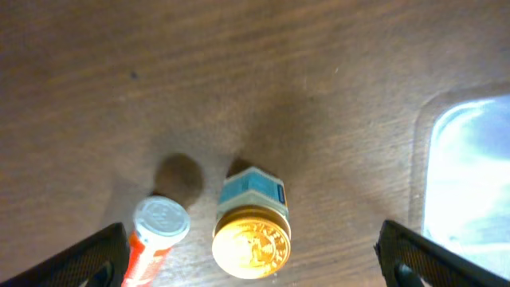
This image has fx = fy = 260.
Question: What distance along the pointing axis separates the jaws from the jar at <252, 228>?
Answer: 2.5 cm.

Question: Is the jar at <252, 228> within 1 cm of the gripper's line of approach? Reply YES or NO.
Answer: NO

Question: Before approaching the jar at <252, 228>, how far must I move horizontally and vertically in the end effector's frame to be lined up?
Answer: 0.1 cm to the left and 2.1 cm down.

